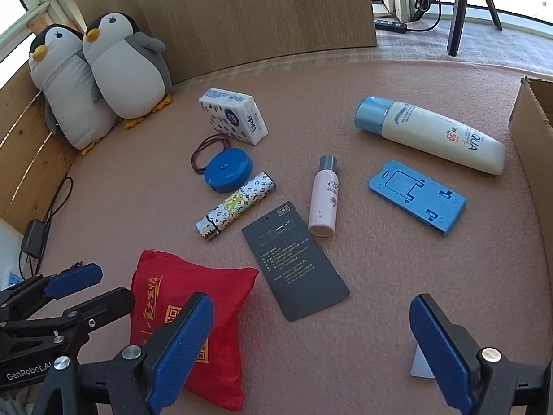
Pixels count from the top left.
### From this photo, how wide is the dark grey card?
0.048 m

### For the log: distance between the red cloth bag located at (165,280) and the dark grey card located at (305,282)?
0.103 m

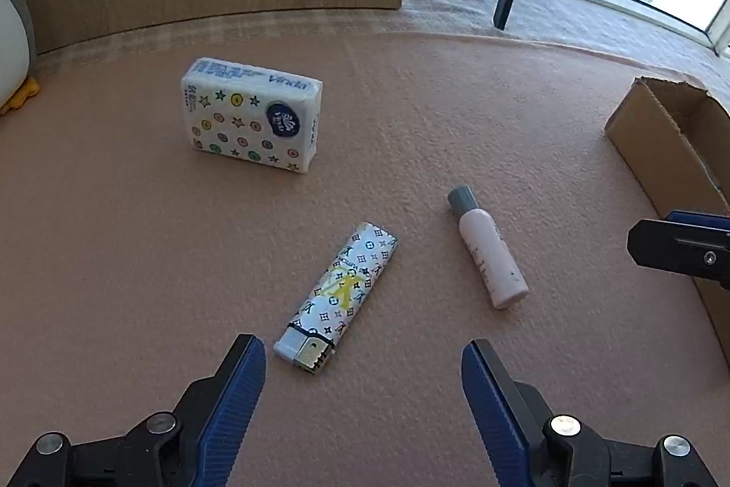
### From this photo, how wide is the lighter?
0.022 m

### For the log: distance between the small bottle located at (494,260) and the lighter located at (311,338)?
0.099 m

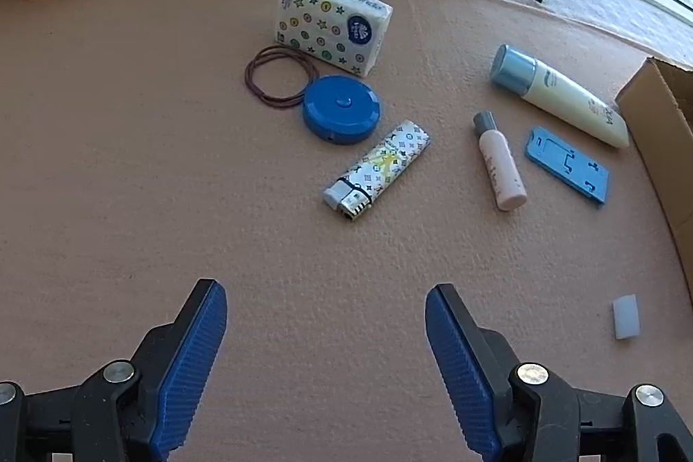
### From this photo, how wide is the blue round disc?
0.048 m

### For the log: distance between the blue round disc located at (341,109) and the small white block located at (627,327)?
0.242 m

